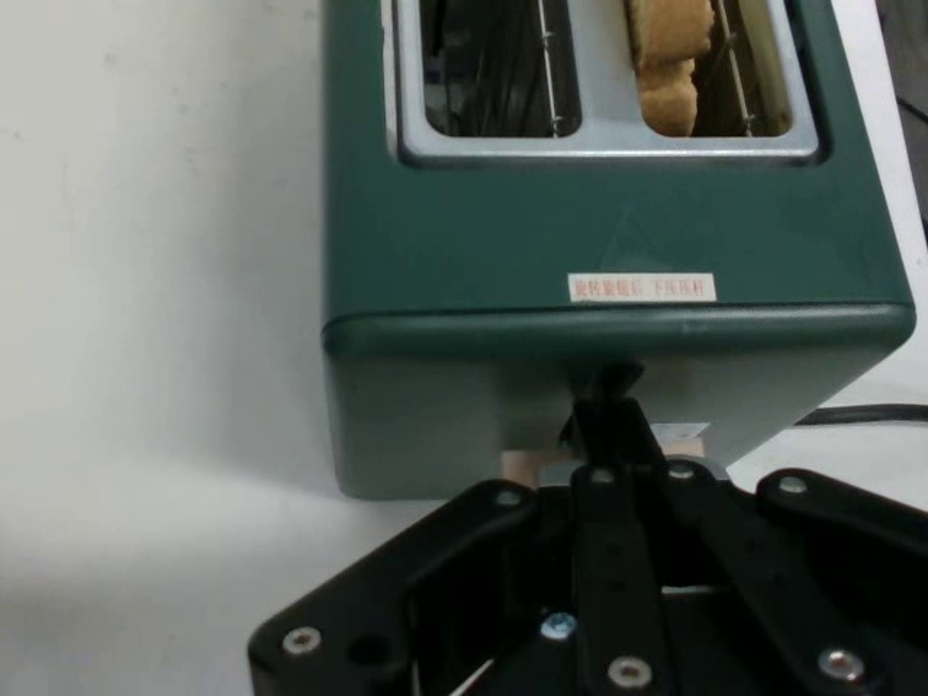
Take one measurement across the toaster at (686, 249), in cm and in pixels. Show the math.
Actual span ≈ 12.2 cm
Edges: (325, 249), (898, 249)
Apparent span = 898 - 325 = 573 px
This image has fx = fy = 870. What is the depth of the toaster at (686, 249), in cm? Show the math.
Distance from the camera = focal length × actual span / apparent span = 870 × 12.2 / 573 = 18.5 cm
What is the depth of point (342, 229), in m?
0.178
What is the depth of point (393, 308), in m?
0.171
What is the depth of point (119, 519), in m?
0.306
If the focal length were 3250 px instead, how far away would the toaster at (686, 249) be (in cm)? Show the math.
Distance from the camera = focal length × actual span / apparent span = 3250 × 12.2 / 573 = 69.2 cm
